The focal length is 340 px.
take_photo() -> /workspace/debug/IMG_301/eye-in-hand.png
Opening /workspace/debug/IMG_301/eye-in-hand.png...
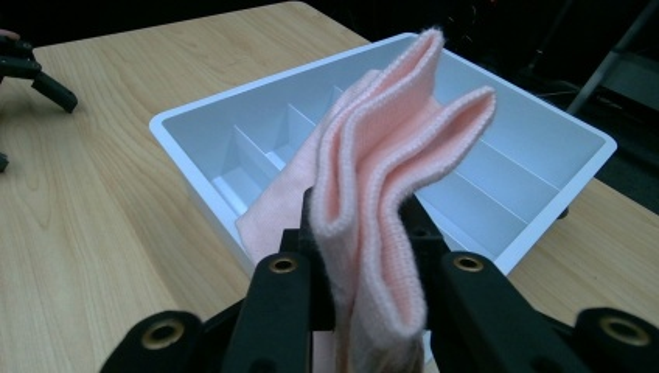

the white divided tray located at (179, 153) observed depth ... 22.2cm
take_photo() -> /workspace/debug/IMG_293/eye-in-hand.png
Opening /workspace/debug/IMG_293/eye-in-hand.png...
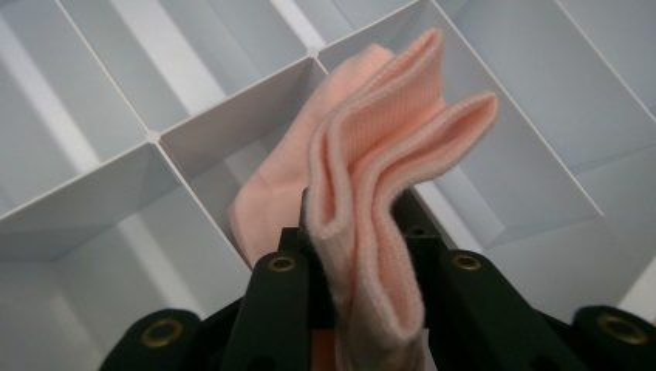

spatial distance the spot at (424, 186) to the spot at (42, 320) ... 15.9cm
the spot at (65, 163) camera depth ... 13.9cm
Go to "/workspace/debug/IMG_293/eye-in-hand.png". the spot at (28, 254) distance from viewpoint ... 11.2cm
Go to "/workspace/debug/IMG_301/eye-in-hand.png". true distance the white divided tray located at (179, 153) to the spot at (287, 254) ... 17.6cm
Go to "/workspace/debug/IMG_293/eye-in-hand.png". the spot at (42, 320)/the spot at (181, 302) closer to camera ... the spot at (42, 320)
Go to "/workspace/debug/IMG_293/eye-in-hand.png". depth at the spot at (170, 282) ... 13.6cm
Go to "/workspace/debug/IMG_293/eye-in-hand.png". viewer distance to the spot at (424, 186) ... 17.0cm
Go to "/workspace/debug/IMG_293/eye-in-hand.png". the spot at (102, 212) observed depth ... 12.0cm
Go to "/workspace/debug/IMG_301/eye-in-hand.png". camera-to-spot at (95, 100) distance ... 38.4cm
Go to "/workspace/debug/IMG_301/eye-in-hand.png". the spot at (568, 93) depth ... 195.0cm
